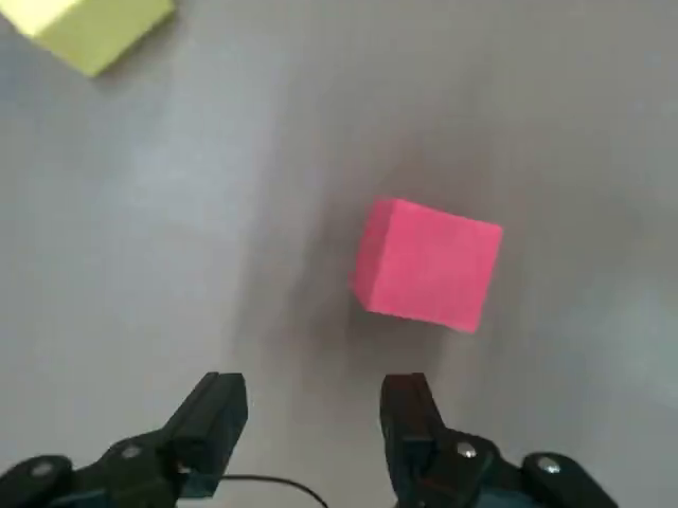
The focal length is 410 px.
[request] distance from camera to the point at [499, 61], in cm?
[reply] Roughly 26.1 cm.
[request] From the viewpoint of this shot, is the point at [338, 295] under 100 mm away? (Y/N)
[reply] N.
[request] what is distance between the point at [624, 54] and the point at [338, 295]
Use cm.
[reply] Roughly 25.1 cm.
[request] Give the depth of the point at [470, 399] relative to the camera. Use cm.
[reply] Roughly 29.4 cm.
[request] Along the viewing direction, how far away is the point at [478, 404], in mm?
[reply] Roughly 295 mm.
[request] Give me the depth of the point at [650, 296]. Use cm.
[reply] Roughly 30.5 cm.
